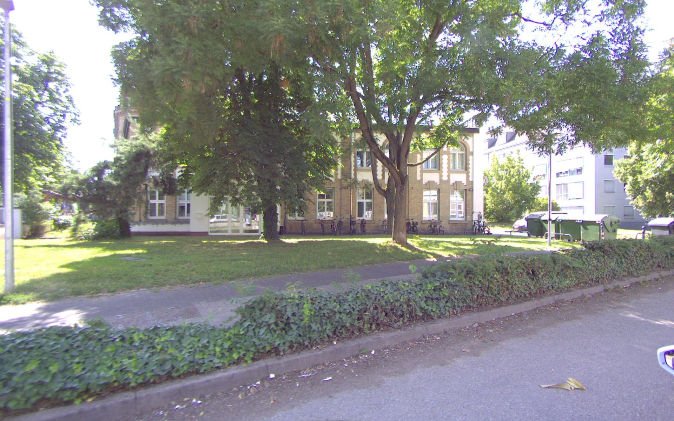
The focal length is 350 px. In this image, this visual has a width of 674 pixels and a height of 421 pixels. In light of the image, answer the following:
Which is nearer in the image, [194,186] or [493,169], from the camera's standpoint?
[194,186]

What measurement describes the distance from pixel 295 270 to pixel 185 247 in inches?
278

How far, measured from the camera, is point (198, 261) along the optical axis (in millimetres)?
8746

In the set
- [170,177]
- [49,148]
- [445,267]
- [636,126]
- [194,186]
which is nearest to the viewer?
[445,267]

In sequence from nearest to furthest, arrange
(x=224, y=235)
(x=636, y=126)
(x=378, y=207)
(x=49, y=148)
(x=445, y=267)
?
(x=445, y=267)
(x=636, y=126)
(x=224, y=235)
(x=378, y=207)
(x=49, y=148)

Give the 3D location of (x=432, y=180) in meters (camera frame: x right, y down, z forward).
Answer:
(6.93, -2.37, 25.83)

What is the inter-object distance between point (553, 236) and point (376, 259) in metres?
13.1

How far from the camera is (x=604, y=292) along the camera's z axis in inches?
254

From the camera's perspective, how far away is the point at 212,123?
865cm

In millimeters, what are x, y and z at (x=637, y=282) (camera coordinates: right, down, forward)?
(6377, 1422, 7402)

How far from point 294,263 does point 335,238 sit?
735 cm

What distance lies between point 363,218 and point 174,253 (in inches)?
630

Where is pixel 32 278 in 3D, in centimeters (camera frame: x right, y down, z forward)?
(-590, 120, 664)

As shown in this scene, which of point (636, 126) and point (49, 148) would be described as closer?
point (636, 126)

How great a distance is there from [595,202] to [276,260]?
47946 millimetres

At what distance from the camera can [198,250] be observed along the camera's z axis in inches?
452

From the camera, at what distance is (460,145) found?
26714 mm

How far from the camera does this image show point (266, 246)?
12.4m

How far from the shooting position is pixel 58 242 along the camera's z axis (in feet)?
47.5

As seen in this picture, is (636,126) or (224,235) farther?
(224,235)

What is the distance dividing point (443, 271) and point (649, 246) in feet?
23.5

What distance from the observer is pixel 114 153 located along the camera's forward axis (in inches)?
628

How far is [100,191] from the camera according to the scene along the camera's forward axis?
1712 cm
